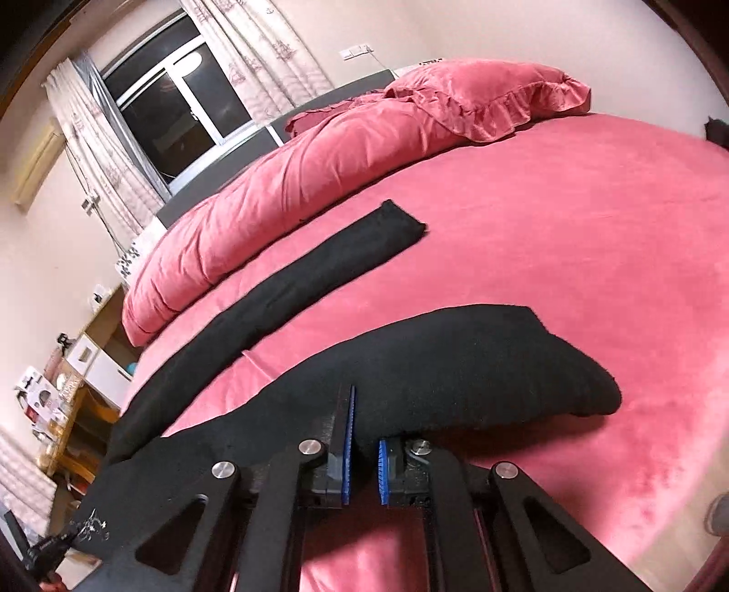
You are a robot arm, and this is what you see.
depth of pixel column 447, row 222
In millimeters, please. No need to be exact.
approx. 362 mm
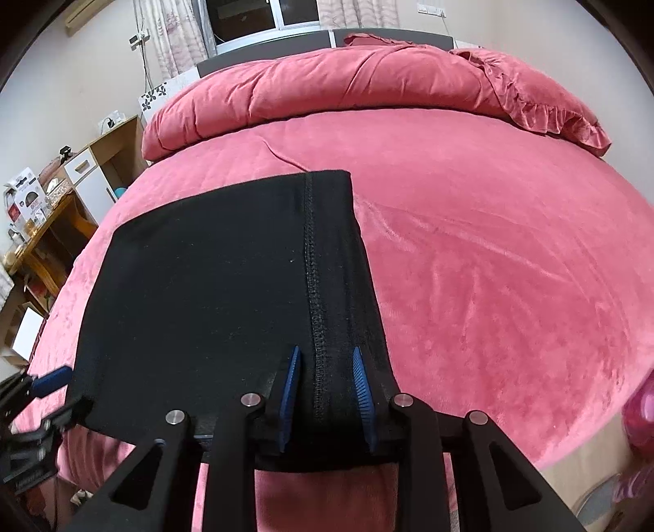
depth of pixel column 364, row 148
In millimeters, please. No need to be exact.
approx. 354 mm
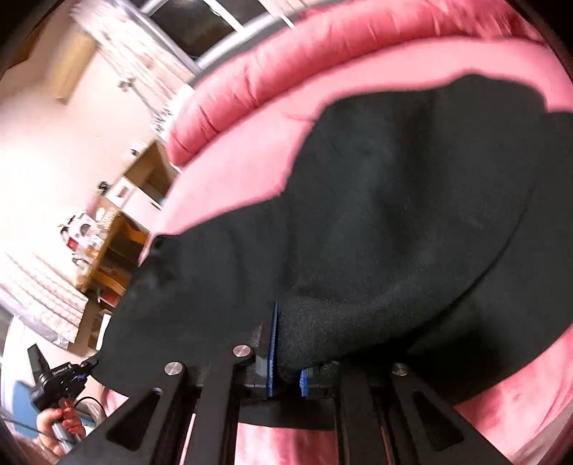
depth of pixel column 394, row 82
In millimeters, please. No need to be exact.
approx. 264 mm
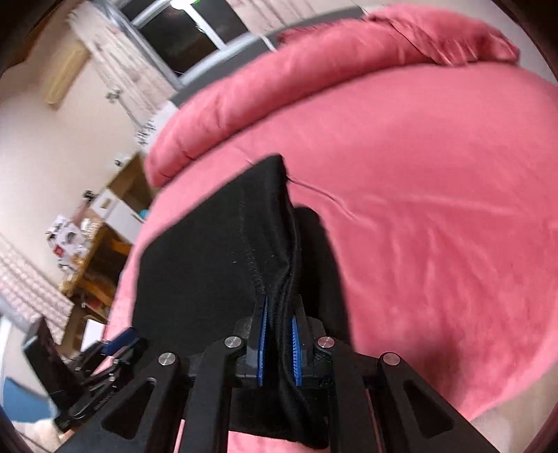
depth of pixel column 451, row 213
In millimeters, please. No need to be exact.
approx. 144 mm
